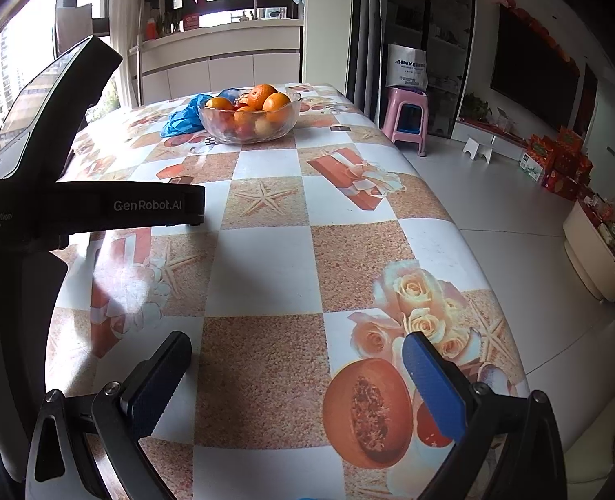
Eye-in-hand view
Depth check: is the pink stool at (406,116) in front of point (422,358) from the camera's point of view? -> no
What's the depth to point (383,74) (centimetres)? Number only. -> 124.0
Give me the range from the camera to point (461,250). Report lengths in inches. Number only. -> 6.2
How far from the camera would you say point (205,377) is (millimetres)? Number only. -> 98
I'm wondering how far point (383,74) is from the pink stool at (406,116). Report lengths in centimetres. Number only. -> 33.9
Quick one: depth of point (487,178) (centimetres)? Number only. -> 155.9
